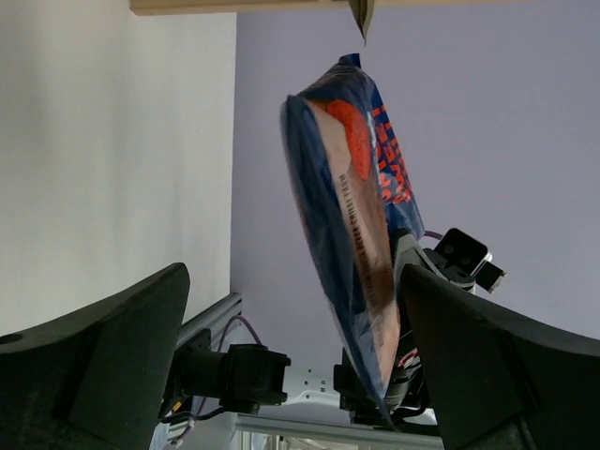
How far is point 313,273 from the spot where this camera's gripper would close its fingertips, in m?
0.673

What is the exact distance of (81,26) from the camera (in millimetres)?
317

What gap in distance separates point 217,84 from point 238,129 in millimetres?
173

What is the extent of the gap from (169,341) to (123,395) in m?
0.033

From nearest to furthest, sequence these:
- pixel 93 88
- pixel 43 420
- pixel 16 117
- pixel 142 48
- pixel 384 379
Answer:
pixel 43 420, pixel 384 379, pixel 16 117, pixel 93 88, pixel 142 48

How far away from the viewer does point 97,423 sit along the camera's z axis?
0.083 meters

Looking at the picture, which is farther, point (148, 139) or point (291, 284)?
point (291, 284)

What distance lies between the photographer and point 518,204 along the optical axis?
759 millimetres

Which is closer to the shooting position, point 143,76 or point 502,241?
point 143,76

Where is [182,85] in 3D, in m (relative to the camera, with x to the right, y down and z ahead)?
(-0.168, -0.201, 0.513)

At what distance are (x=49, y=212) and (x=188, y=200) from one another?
263 mm

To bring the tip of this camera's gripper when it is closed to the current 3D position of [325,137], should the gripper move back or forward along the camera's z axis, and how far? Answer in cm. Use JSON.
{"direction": "back", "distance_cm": 4.8}

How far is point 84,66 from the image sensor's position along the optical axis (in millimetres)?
324

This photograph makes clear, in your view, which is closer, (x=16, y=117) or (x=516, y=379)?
(x=516, y=379)

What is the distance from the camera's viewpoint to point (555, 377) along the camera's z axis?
6.1 centimetres

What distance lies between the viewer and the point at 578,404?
0.189 ft

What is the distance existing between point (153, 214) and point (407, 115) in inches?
22.16

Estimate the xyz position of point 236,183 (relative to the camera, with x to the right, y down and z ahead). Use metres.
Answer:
(-0.145, -0.101, 0.820)

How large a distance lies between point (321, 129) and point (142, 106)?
1.263ft

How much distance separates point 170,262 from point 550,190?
750 millimetres

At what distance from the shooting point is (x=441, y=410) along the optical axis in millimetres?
110

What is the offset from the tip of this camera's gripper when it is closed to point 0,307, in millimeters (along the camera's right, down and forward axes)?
(-209, 36, 104)

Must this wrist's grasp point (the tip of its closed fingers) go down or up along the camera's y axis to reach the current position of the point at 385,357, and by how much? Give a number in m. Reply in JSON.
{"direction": "down", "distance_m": 0.031}

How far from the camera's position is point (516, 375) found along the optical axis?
0.238 feet

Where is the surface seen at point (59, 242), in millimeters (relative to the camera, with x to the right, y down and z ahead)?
(-203, 12, 303)

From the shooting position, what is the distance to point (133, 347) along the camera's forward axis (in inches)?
3.93

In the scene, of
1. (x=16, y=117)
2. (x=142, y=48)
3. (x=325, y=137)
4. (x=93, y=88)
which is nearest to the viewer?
(x=325, y=137)
